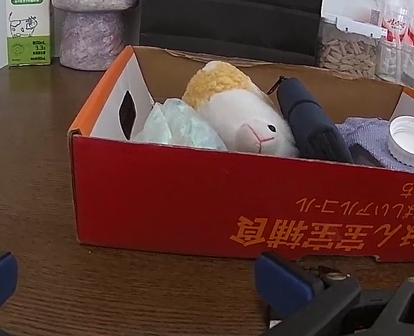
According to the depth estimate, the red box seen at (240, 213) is 19.4cm from the camera.
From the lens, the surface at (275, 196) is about 18.9cm away.
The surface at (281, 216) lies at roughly 19.7cm from the camera.
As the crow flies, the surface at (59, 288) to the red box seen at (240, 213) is 10.2cm.
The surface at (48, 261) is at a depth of 19.0cm.
